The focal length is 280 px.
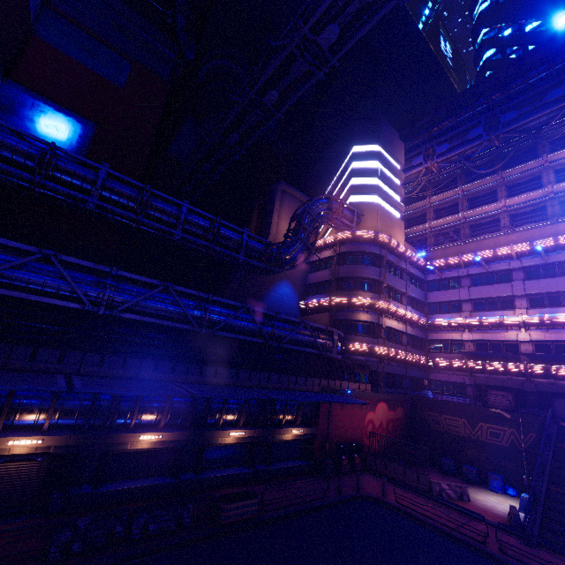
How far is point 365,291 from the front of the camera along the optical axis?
30.3 m

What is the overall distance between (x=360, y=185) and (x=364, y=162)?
3918 millimetres

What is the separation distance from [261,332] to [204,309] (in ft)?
12.9

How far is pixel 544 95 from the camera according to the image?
3422cm

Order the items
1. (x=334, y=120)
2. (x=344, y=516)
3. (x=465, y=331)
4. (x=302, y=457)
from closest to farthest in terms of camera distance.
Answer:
(x=344, y=516), (x=302, y=457), (x=465, y=331), (x=334, y=120)

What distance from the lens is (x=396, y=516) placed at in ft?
53.4

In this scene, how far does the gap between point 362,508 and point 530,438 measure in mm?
16160

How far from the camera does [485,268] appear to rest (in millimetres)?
31906

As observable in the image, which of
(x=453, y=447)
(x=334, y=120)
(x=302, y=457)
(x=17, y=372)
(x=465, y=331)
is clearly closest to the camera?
(x=17, y=372)

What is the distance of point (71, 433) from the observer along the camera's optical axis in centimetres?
1289

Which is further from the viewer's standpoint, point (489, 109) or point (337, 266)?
point (489, 109)

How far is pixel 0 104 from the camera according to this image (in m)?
22.1

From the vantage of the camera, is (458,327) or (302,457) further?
(458,327)

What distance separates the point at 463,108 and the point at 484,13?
56987 mm

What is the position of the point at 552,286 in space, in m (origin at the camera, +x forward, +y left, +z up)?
(27.45, -26.21, -0.39)

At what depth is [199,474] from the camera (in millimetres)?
16031

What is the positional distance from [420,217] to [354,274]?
2729 cm

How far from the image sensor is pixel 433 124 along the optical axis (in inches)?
1757

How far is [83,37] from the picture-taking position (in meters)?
26.6

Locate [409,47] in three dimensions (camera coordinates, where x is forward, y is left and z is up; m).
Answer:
(58.84, -26.39, 49.01)

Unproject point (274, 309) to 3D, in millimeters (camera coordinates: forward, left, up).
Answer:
(32219, 956, -3071)

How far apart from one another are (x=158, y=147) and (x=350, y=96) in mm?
41719

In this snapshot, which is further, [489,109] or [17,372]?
[489,109]
